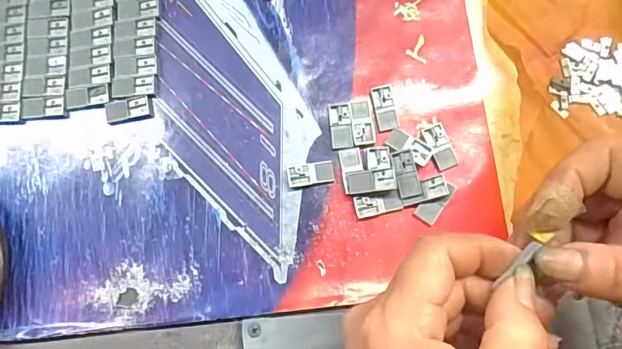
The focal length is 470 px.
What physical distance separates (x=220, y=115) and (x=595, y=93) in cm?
23.6

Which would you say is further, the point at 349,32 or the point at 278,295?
the point at 349,32

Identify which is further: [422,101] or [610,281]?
[422,101]

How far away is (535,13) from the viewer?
0.303 meters

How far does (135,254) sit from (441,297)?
7.32 inches

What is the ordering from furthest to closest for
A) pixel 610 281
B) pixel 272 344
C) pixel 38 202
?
pixel 38 202, pixel 272 344, pixel 610 281

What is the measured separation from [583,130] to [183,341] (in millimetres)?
274

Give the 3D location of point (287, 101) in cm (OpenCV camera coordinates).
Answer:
(-1.5, -4.7, 30.0)

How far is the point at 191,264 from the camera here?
0.920 feet

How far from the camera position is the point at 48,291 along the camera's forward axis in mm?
280

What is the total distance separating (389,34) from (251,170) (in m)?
0.127

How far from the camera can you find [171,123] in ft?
0.978

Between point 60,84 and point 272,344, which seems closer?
point 272,344

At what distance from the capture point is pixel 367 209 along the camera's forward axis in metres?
0.282

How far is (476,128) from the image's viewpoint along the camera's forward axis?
0.295 meters

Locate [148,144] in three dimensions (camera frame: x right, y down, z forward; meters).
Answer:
(-0.103, -0.019, 0.297)

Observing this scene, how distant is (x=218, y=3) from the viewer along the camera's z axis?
31.3 cm

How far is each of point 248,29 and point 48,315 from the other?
0.700ft

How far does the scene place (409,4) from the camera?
311 millimetres

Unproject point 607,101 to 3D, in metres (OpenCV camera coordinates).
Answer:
(0.185, -0.046, 0.294)

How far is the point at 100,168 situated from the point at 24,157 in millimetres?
49

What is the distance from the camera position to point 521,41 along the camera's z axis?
11.80 inches

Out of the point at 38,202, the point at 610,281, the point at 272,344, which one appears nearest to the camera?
the point at 610,281
